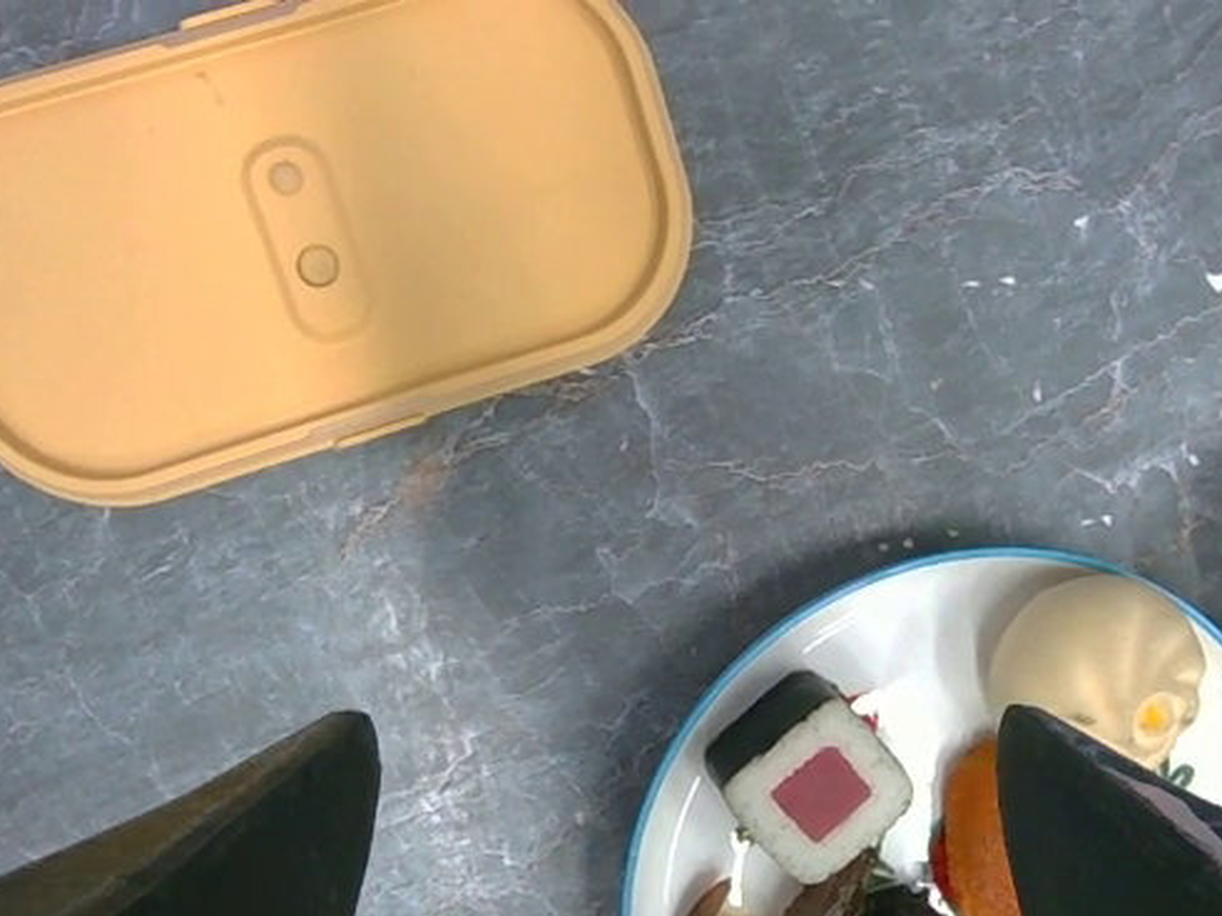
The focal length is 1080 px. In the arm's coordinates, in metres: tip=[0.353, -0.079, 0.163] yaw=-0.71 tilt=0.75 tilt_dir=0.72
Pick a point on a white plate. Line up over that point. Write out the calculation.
White plate: at (922, 635)
Going straight down, the gripper lands at: (616, 594)
Offset right in the picture ≈ 0.084 m
Offset up in the picture ≈ -0.012 m
Picture right, in the arm's axes = (cos(yaw), sin(yaw)) = (cos(-0.71), sin(-0.71)) = (0.758, -0.652)
Picture up, in the arm's axes = (-sin(yaw), cos(yaw)) = (0.652, 0.758)
Move = offset right · picture right + offset up · picture up = 0.084 · (0.758, -0.652) + (-0.012) · (0.652, 0.758) = (0.056, -0.064) m
New position = tip + move = (0.353, -0.079) + (0.056, -0.064) = (0.409, -0.143) m
Length of the move = √(0.056² + (-0.064)²) = 0.085 m
Lined up before moving (within 0.02 m)? 0.085 ≥ 0.02, so no
